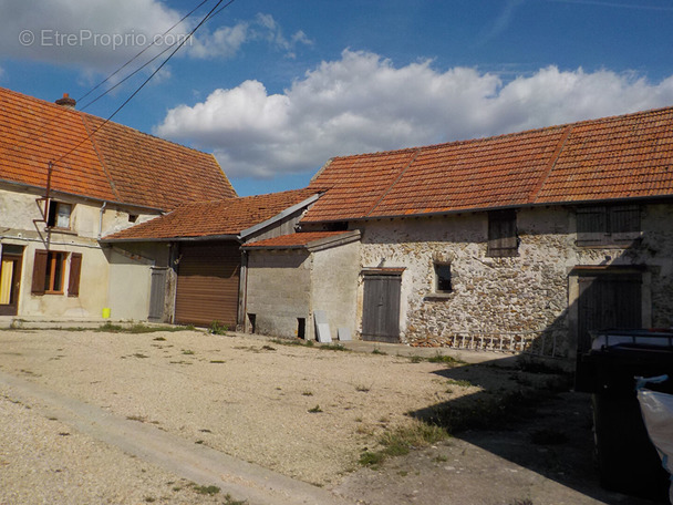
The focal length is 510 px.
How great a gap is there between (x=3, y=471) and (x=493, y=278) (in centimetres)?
1236

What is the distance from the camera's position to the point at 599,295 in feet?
41.1

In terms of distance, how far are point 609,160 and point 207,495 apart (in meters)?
13.5

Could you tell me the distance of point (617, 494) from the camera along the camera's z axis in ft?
13.4

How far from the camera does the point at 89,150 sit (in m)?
21.1

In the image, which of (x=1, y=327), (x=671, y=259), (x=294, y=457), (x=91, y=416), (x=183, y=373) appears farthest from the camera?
(x=1, y=327)

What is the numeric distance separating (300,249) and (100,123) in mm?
13548

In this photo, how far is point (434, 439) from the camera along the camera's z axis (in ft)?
18.0

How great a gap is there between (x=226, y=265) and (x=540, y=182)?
32.9ft

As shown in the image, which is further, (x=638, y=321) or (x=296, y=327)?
(x=296, y=327)

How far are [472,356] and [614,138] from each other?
7345 mm

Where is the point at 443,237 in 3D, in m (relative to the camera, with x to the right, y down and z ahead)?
(3.16, -0.44, 15.19)

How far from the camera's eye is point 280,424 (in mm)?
5930

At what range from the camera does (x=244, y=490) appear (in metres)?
4.08

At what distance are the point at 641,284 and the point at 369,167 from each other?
10.4 m

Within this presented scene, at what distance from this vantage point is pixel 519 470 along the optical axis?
465 cm

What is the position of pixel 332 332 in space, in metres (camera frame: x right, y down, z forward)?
(-0.12, 2.45, 15.62)

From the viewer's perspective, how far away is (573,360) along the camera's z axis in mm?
12305

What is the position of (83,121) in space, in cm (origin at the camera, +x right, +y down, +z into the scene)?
(-1093, -567, 2216)

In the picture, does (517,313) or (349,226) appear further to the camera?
(349,226)

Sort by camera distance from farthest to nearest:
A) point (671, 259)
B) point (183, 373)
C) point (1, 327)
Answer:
point (1, 327) → point (671, 259) → point (183, 373)

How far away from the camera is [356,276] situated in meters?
16.7

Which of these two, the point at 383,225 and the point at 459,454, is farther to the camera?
the point at 383,225
